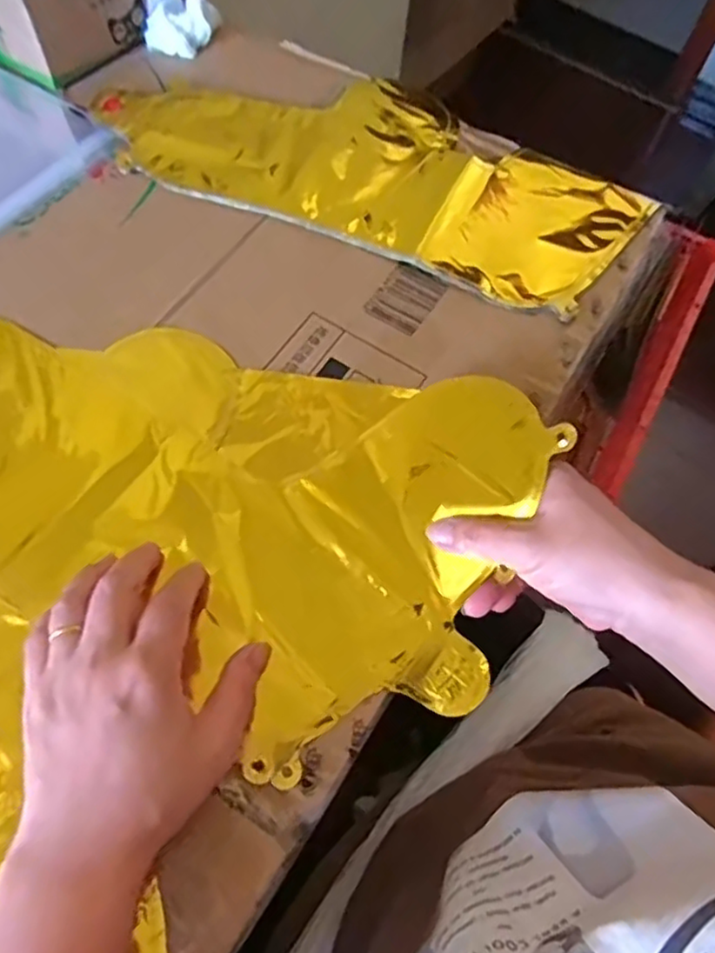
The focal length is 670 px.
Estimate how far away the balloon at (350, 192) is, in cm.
51.5
